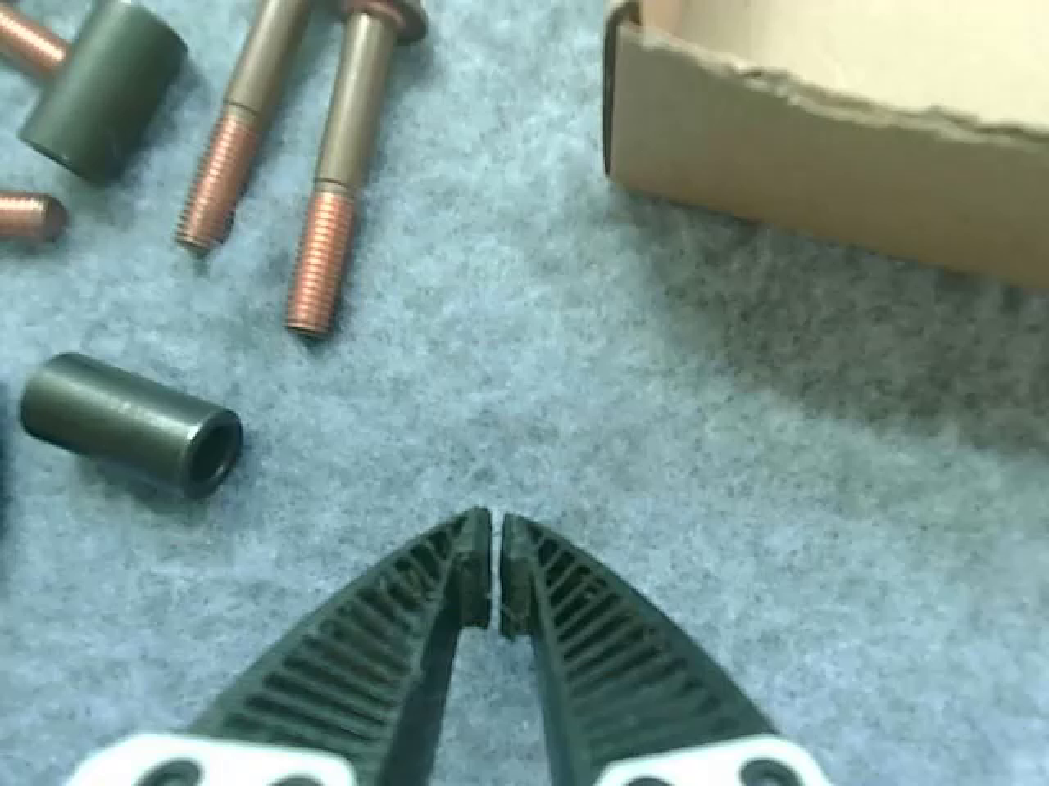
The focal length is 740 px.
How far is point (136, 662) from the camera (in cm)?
13.9
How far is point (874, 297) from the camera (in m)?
0.139
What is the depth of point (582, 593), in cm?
10.6
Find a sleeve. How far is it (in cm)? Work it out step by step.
Pixel: (133, 426)
Edge pixels: (116, 462), (147, 381)
Size in the image = sqrt((147 - 116)**2 + (462 - 381)**2) = 87 px
True size ~ 1.5 cm
Distance from the camera = focal length * true size / size in the image = 740 * 1.5 / 87 = 12.8 cm
